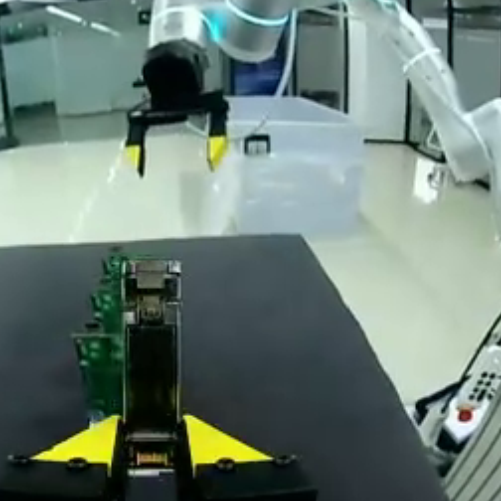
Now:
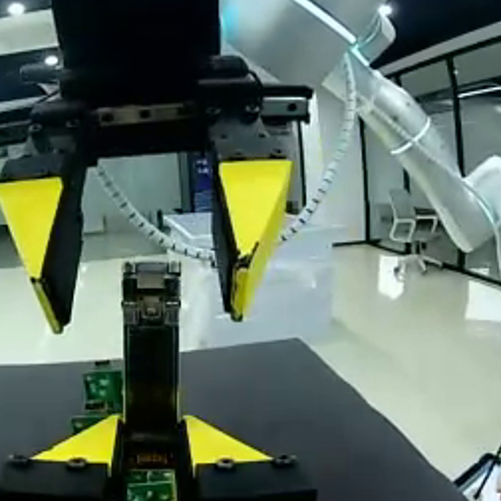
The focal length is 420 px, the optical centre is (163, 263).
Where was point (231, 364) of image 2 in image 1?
[236, 251]
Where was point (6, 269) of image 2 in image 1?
[46, 144]
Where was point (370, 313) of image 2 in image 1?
[399, 214]
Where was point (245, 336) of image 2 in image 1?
[268, 223]
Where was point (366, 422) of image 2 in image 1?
[336, 317]
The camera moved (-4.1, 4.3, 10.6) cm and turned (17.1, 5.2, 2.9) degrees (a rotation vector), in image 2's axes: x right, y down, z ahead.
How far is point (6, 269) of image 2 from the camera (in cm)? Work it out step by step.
Same point in image 1: (46, 144)
Lens distortion: too large to triangulate
Depth by eye ≈ 542.0 cm
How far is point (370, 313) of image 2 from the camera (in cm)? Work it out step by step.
Same point in image 1: (399, 214)
Lens distortion: too large to triangulate
Depth by eye ≈ 301.7 cm
